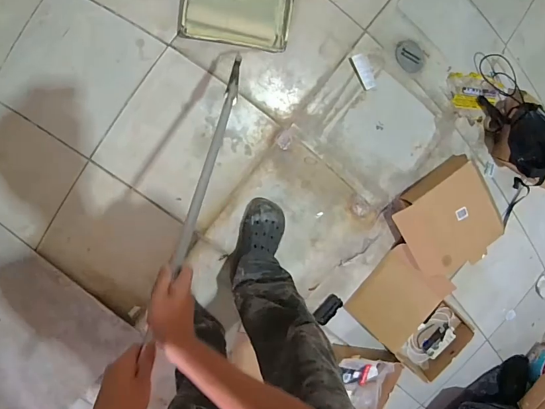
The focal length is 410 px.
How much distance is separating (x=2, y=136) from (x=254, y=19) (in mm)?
785

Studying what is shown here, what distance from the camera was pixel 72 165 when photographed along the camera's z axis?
1063mm

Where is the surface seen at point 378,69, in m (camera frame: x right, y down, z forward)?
(0.320, -0.394, 1.109)

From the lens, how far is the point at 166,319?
19.86 inches

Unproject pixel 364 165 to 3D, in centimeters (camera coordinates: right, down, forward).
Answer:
(27.6, -12.0, 119.3)

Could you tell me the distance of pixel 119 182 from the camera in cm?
108.7

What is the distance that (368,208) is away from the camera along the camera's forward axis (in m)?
1.22

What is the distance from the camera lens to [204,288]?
1.24m

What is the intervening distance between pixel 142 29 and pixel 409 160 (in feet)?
2.74

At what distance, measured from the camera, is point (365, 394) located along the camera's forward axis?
1.38 meters

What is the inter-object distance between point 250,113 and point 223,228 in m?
0.34

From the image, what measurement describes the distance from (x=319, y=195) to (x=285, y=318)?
40.6 centimetres

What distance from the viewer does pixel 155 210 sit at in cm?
111.6

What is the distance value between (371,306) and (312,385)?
675 millimetres

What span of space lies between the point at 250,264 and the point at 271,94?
1.552 ft

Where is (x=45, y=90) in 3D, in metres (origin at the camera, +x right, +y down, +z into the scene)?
(-0.611, -0.353, 0.998)

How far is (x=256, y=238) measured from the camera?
44.65 inches

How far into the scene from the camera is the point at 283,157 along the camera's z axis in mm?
1163
